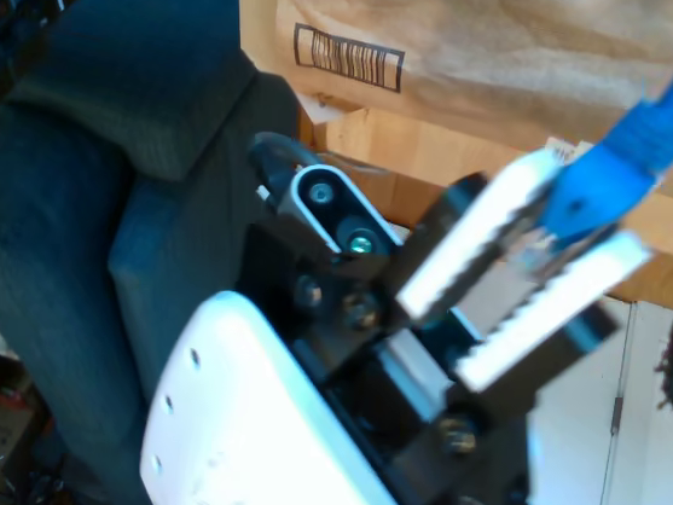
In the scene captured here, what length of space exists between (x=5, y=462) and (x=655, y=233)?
11.906 feet

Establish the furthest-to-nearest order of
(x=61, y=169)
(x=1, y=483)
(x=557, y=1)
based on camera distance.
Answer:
(x=1, y=483) → (x=61, y=169) → (x=557, y=1)

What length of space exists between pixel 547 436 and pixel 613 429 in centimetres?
16.3

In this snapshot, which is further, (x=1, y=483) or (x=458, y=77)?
(x=1, y=483)

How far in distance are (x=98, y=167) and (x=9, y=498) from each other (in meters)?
3.35

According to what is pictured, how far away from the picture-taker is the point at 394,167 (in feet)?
2.40

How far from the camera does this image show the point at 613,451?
1767mm

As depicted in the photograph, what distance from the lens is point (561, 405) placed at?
6.006ft

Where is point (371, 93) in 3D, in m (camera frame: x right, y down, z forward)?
(0.025, -0.112, 0.519)

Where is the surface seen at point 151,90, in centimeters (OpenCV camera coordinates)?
(-27.6, -24.3, 110.2)

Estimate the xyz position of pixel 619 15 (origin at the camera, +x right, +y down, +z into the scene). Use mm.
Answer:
(161, -135, 419)

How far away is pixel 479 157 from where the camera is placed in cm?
68.0

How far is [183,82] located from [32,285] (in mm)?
370

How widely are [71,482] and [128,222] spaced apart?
3.21 meters

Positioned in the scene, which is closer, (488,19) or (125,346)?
(488,19)

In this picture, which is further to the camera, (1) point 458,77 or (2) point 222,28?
(2) point 222,28

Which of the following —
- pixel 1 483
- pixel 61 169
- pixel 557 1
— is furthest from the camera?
pixel 1 483

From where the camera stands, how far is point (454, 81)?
1.574ft

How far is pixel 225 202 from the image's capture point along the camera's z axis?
1.40 metres

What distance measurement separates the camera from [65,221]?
1.04 metres

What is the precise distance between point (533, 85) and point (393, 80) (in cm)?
9.3

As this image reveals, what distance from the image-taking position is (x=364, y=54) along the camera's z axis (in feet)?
1.60

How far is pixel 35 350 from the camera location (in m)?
1.15
